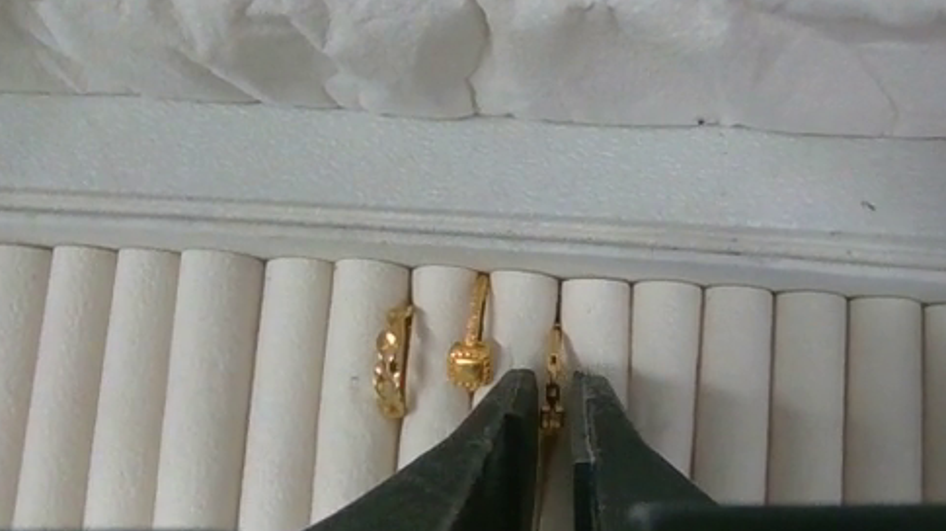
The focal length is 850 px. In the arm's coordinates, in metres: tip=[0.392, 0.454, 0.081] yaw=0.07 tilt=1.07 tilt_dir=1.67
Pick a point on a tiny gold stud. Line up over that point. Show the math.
Tiny gold stud: at (396, 328)
Where the gripper would land: (554, 397)
Error right in the picture ≈ -0.028 m
Error up in the picture ≈ 0.011 m
Picture right, in the arm's axes = (cos(yaw), sin(yaw)) = (cos(0.07), sin(0.07)) = (0.998, 0.070)
Picture up, in the arm's axes = (-sin(yaw), cos(yaw)) = (-0.070, 0.998)
Move = error right * picture right + error up * picture up = -0.028 * (0.998, 0.070) + 0.011 * (-0.070, 0.998) = (-0.029, 0.009) m
New position = tip + move = (0.392, 0.454) + (-0.029, 0.009) = (0.363, 0.463) m
Length of the move = sqrt((-0.029)^2 + 0.009^2) = 0.030 m
Lined up to begin with (within 0.02 m)? 0.030 >= 0.02, so no
